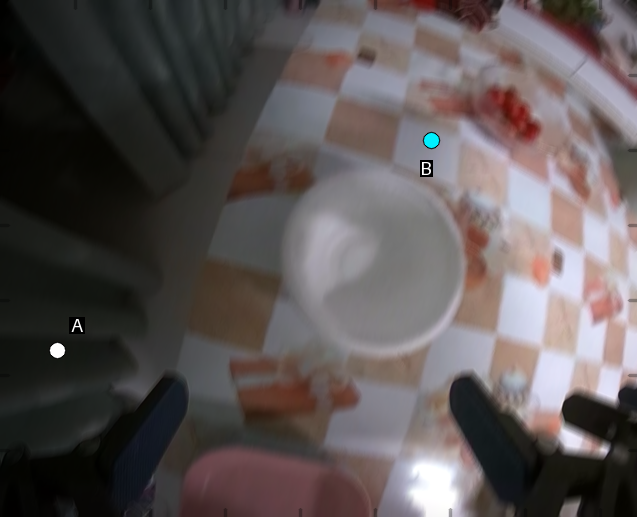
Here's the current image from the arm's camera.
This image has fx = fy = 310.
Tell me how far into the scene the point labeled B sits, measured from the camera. 0.281 m
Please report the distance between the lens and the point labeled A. 0.424 m
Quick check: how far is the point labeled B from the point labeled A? 0.684 m
